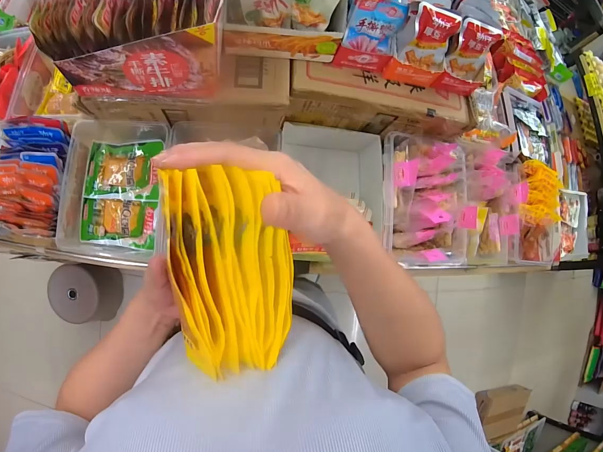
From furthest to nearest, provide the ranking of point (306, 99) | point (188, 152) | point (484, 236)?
point (484, 236)
point (306, 99)
point (188, 152)

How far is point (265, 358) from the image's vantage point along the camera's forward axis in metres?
0.265

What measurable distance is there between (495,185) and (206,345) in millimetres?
563

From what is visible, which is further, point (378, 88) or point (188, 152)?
point (378, 88)

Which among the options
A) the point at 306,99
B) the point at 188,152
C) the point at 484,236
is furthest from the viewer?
the point at 484,236

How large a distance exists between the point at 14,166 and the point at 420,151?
62.5 cm

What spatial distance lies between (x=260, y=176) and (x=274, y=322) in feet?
0.403

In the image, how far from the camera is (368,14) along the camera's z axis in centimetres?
31.7

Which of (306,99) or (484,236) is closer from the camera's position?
(306,99)

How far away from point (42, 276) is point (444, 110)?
1.348 m

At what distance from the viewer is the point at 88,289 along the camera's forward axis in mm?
992

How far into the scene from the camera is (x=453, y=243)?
52.1 cm

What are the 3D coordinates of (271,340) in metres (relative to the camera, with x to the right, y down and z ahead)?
(-0.023, 0.097, 0.264)

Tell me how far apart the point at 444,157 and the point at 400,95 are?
138mm

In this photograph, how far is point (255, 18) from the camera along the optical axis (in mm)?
318

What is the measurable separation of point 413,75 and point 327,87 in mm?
122

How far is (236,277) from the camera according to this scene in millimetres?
234

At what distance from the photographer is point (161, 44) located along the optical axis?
0.239 meters

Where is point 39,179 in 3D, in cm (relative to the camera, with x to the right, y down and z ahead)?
(-35.9, -5.8, 34.0)

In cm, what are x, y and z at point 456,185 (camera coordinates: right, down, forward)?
(27.4, -6.3, 52.1)

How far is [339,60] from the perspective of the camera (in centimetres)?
38.2

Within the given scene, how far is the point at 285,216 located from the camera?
0.186 meters
